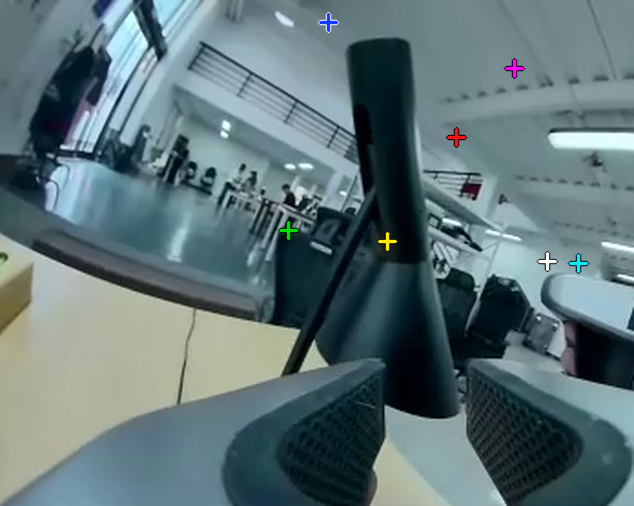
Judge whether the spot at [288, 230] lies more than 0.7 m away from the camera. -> yes
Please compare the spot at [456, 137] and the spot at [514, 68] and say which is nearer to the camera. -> the spot at [514, 68]
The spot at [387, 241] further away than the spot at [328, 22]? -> no
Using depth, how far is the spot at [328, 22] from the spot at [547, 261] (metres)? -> 4.8 m
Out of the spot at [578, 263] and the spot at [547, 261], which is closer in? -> the spot at [578, 263]
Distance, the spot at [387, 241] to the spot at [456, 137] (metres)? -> 3.3 m
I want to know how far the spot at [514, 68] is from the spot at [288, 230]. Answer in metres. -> 2.1 m
